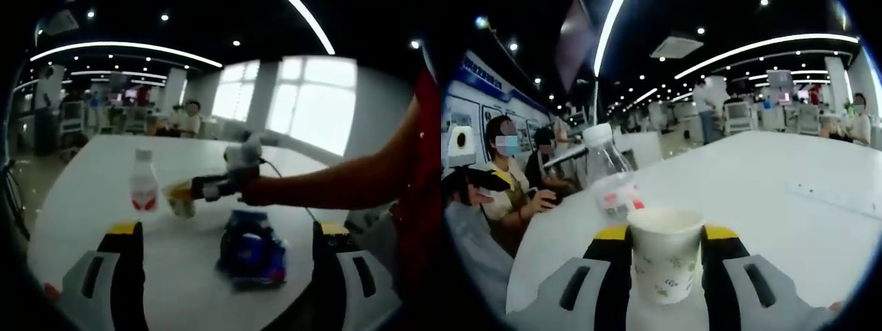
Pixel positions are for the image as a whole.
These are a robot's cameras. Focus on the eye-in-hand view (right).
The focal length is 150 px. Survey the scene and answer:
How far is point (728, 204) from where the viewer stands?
0.242m

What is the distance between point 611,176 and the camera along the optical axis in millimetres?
144

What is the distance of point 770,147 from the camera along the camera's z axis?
0.465m

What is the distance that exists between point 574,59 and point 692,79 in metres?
5.333

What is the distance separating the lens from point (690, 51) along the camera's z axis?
2732mm

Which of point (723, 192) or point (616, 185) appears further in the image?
point (723, 192)

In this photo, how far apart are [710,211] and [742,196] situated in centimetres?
7.6

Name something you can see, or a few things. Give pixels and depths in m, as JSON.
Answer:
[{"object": "red-and-white label", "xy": [621, 199], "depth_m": 0.146}, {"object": "white counter", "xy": [771, 199], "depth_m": 0.211}]

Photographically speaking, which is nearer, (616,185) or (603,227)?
(616,185)

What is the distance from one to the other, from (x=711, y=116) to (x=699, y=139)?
1400mm

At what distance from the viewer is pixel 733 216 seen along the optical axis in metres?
0.208

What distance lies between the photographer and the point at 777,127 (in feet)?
8.692

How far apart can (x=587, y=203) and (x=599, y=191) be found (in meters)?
0.276

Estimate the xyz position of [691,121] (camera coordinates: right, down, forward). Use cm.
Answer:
(94.4, -143.5, 489.7)

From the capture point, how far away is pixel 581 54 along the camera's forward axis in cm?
41.1

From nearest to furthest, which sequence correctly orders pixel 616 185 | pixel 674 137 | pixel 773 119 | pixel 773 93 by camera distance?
pixel 616 185 → pixel 773 93 → pixel 773 119 → pixel 674 137

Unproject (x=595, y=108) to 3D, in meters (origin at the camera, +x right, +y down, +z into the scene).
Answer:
(-0.271, -0.213, 0.500)

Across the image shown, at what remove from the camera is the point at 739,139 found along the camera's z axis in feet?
2.250
